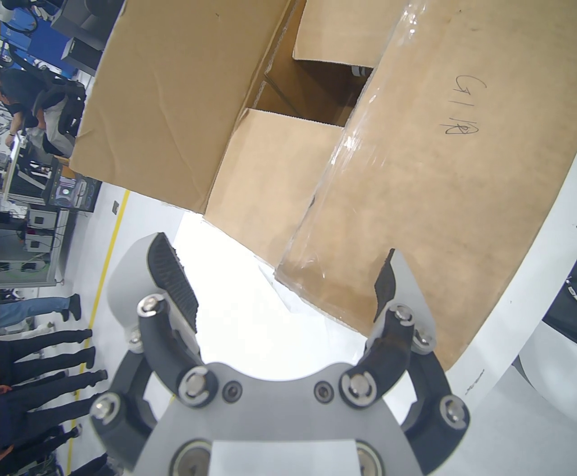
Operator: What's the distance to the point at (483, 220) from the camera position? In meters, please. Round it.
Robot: 0.11
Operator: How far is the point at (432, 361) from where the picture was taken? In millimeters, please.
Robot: 76
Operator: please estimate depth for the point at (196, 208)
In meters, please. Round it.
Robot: 0.23
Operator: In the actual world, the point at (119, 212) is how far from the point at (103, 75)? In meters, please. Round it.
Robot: 2.48
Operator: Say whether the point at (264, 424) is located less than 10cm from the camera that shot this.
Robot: Yep.
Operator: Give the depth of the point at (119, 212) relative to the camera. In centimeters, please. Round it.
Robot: 213
